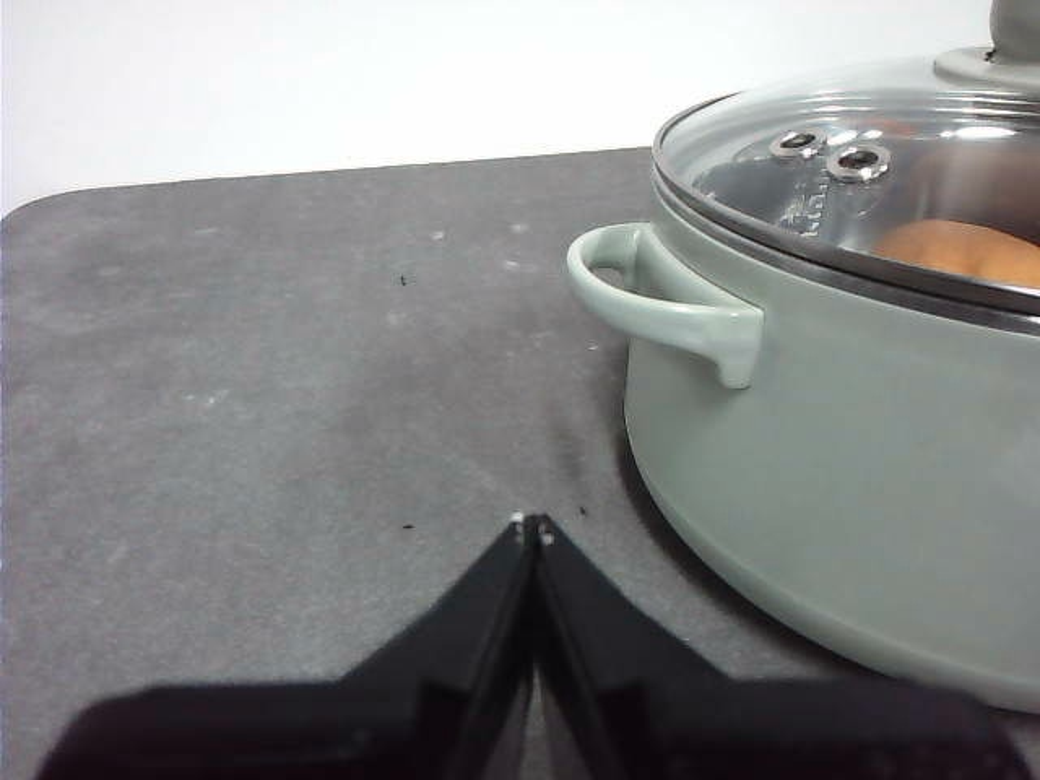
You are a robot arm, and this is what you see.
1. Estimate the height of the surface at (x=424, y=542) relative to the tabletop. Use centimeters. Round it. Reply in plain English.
Its height is 0cm.
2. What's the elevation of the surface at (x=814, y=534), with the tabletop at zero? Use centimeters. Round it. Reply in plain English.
It's 6cm up.
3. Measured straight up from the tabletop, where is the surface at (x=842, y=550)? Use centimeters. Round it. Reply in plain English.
Its height is 6cm.
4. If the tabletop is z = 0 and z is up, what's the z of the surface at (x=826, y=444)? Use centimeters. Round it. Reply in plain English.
It's 9cm up.
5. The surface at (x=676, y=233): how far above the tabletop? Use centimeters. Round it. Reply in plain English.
Its height is 13cm.
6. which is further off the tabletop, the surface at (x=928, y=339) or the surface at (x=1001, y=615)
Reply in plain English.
It's the surface at (x=928, y=339).
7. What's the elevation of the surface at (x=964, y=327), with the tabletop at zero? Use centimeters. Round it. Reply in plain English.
It's 13cm up.
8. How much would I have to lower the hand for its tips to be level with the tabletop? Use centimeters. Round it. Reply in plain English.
I'd estimate 12cm.
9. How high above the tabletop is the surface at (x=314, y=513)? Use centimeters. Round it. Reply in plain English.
It's 0cm up.
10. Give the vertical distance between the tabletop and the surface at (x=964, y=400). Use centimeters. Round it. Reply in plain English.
It's 12cm up.
